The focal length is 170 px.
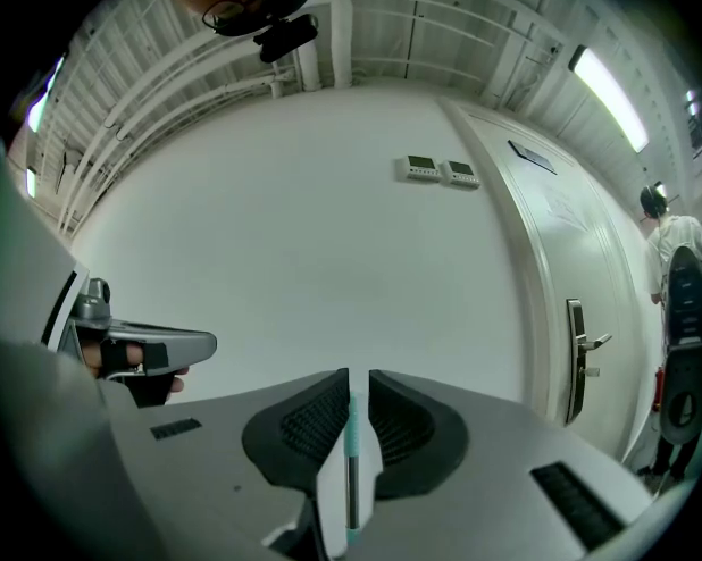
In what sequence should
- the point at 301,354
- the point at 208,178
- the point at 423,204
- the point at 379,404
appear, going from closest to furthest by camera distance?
the point at 379,404 < the point at 301,354 < the point at 423,204 < the point at 208,178

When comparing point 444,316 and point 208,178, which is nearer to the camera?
point 444,316

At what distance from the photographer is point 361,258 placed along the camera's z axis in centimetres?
30.9

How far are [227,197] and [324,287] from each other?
37.6 cm

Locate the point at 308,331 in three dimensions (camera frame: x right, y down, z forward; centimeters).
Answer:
(-7.1, 8.4, 27.6)

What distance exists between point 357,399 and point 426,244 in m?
0.300

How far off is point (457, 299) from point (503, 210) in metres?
0.292

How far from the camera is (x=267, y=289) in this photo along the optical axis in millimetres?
300

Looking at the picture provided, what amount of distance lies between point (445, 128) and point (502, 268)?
1.747ft

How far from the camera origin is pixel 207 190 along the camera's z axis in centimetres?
39.4

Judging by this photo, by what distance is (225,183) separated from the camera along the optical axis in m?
0.394

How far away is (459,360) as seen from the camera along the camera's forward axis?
0.820 feet

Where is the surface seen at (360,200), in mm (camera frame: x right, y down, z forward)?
(20, -172, 348)

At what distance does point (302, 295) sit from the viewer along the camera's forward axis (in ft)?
0.965

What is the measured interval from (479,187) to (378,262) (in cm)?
36.1

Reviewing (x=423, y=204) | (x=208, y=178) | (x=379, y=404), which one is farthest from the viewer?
(x=208, y=178)

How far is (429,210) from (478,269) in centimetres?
16.0

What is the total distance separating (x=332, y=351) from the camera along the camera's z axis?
265 millimetres

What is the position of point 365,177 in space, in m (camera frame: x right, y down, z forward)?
(0.032, -0.242, 0.367)

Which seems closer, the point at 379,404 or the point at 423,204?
the point at 379,404

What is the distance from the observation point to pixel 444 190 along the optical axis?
35.1 cm

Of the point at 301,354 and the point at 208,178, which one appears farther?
the point at 208,178

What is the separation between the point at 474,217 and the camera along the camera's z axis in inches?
12.89
